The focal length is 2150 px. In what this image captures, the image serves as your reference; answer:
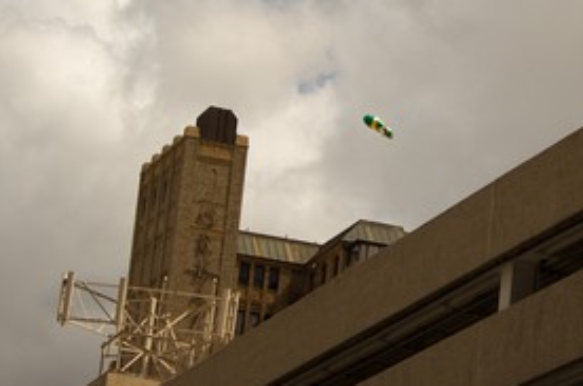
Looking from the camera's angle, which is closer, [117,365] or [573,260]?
[573,260]

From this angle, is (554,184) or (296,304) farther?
(296,304)

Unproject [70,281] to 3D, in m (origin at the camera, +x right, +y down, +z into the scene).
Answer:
(-7.69, 3.09, 75.86)

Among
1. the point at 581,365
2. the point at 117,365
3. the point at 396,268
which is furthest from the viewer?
the point at 117,365

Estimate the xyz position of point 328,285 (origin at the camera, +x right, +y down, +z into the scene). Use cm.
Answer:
(101, 253, 5888)

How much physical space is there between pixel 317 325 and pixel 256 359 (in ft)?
12.7

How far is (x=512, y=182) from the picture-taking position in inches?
1959

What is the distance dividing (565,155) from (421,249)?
23.9 ft

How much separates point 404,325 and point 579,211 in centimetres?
980

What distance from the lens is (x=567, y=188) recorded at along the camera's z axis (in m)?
47.2

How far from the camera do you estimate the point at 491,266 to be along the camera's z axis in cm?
5055

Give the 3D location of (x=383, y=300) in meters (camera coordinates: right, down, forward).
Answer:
(2.36, 2.76, 55.35)

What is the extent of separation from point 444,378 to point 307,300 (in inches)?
380

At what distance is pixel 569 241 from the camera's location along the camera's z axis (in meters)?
48.1

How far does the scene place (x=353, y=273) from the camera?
57300 millimetres

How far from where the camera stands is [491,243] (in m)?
50.3

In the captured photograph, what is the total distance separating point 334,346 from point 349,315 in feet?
3.44

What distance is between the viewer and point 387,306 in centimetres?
5500

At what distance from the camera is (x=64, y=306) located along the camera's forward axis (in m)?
75.3

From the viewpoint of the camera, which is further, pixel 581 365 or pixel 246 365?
pixel 246 365

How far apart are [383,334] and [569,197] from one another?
10423mm

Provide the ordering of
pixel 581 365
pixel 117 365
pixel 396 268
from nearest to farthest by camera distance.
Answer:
pixel 581 365
pixel 396 268
pixel 117 365

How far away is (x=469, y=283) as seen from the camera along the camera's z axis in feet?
170
